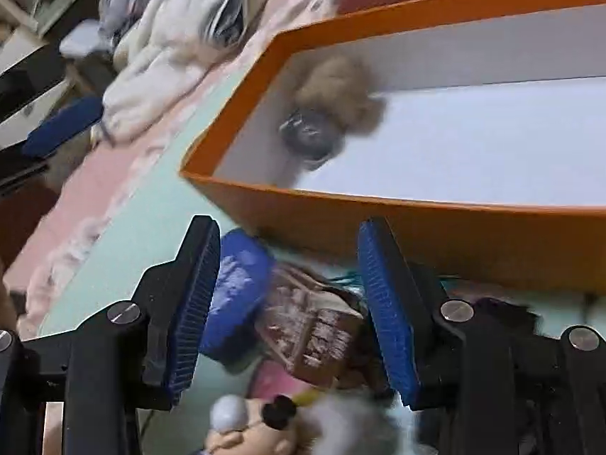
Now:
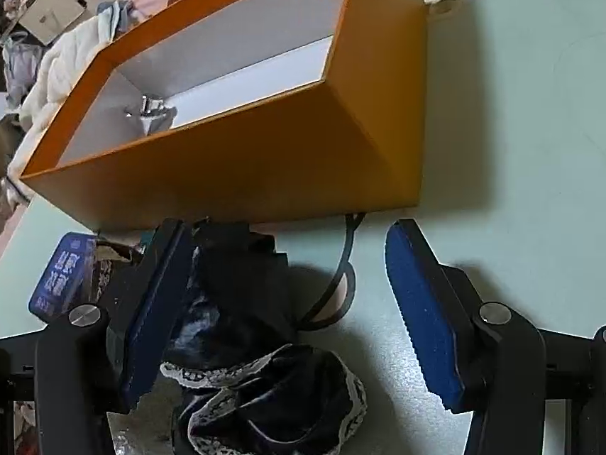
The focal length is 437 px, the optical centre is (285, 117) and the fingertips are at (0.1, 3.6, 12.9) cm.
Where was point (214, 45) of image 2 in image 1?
[425, 57]
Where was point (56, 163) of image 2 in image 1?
[221, 169]
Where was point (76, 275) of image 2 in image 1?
[248, 294]
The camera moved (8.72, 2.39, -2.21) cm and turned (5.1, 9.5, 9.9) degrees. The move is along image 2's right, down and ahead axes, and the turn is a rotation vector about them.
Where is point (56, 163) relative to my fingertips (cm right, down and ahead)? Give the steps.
In image 1: (221, 169)
Lens distortion: too large to triangulate
Depth by eye ~ 27.3 cm
Right of the camera ~ -15.9 cm
Down from the camera ~ 3.2 cm
From the fingertips = (right, down, depth) - fingertips = (-15.9, 3.2, 27.3) - (0.1, 3.6, 12.9) = (-16.0, -0.4, 14.4) cm
Between the fingers? no
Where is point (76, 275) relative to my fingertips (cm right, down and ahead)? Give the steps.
In image 1: (248, 294)
Lens distortion: too large to triangulate
Depth by eye ~ 22.2 cm
Right of the camera ~ -12.2 cm
Down from the camera ~ 9.2 cm
From the fingertips = (right, down, depth) - fingertips = (-12.2, 9.2, 22.2) - (0.1, 3.6, 12.9) = (-12.3, 5.6, 9.3) cm
Between the fingers? no
